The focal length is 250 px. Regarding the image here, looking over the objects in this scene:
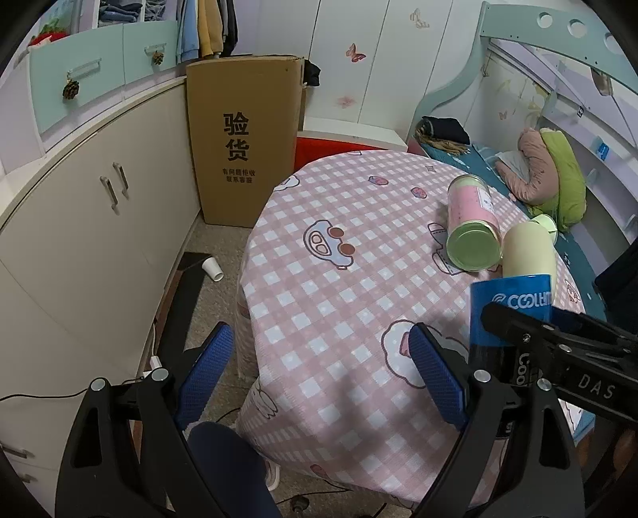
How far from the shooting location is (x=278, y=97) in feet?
2.488

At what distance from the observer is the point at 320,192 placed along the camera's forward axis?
312 millimetres

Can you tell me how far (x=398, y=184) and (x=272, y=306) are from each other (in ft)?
0.904

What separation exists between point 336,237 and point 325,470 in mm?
222

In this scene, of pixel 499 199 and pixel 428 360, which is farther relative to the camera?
pixel 499 199

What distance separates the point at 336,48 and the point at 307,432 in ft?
5.569

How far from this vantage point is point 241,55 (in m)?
1.033

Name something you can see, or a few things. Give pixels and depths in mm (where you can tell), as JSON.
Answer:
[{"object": "small white paper cup", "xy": [213, 269], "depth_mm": 1035}, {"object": "bed", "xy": [539, 171]}, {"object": "tall cardboard box", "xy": [243, 143], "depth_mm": 903}, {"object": "pink checked cloth", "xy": [338, 286], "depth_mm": 219}]

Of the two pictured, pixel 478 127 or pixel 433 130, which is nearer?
pixel 433 130

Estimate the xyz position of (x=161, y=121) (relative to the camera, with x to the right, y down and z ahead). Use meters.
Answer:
(-0.551, -0.485, 0.632)

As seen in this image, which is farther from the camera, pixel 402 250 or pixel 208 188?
pixel 208 188

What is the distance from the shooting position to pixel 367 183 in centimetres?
34.3

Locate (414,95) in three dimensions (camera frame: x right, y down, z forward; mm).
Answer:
(643, -1112, 1303)

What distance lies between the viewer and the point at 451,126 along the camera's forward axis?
4.083 ft

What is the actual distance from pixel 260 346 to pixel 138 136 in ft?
2.512

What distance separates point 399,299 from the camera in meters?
0.217

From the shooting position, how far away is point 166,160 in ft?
2.428

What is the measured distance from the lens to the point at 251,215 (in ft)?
3.904
